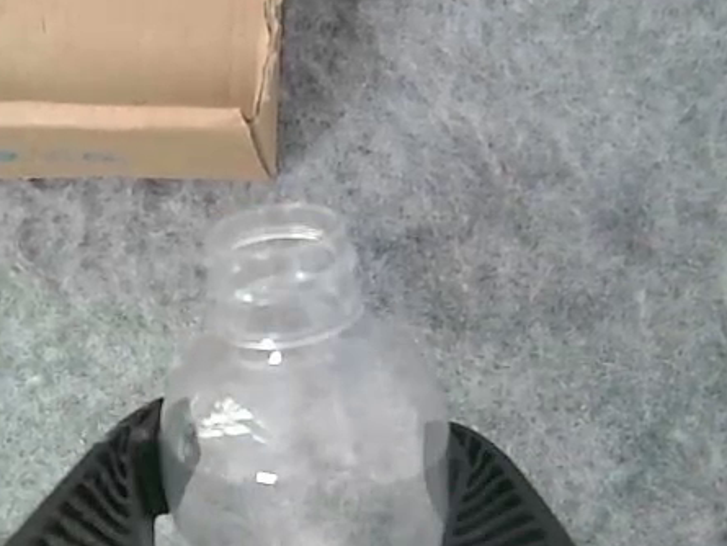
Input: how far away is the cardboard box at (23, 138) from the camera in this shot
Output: 15.5cm
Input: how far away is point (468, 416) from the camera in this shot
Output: 19.4cm
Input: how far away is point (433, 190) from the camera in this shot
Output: 19.8cm
